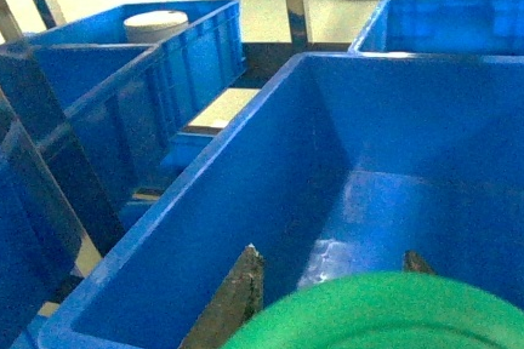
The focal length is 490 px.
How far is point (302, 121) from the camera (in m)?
0.617
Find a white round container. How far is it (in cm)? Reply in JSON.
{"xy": [151, 27], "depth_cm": 103.1}
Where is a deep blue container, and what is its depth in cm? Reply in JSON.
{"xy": [523, 24], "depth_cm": 93.6}
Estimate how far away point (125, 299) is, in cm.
30.4
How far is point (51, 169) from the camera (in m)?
0.366
